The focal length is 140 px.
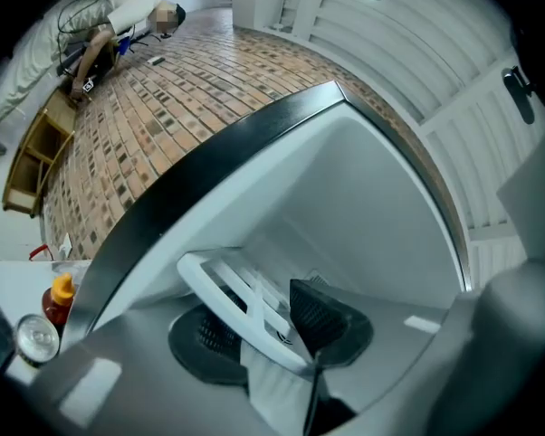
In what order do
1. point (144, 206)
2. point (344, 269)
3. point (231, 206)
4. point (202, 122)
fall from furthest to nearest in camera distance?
point (202, 122), point (344, 269), point (231, 206), point (144, 206)

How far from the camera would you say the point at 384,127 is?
66mm

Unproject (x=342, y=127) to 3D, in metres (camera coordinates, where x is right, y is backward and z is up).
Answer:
(0.044, -0.071, 0.056)

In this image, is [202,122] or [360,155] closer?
[360,155]

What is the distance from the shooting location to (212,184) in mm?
45

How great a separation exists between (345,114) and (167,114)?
2.305ft

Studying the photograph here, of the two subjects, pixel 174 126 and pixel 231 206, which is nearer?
pixel 231 206

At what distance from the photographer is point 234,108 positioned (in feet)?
1.460

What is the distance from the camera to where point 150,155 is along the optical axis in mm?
368

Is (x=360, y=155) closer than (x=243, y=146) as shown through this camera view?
No

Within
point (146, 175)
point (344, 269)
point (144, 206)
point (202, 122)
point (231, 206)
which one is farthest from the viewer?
point (202, 122)

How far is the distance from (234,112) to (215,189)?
576 millimetres

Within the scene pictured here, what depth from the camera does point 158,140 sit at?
38.2 cm

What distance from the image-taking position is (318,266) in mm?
250

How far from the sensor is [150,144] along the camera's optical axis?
1.231 feet

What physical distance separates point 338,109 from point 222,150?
0.071m

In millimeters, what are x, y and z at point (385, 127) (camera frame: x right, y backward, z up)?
(75, -66, 60)

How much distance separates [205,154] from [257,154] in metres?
0.021

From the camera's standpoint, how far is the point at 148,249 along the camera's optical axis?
0.123 feet

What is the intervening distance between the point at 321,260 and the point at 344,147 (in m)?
0.219

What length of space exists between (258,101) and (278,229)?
554 millimetres

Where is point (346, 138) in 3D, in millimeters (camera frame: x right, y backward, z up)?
(49, -77, 53)

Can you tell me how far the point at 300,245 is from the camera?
0.254 metres
